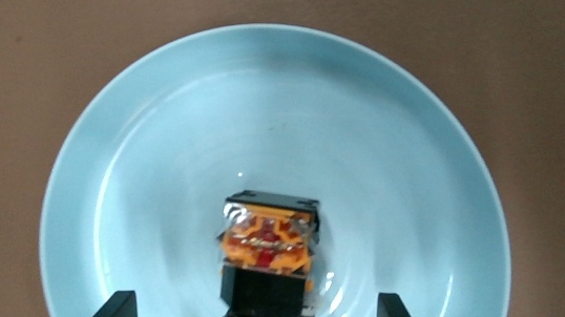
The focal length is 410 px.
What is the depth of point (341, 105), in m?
0.160
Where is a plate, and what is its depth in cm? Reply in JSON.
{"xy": [153, 168], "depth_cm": 17.5}
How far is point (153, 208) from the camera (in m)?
0.176
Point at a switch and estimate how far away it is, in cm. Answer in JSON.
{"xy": [267, 260], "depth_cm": 14.7}
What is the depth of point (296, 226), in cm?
14.7
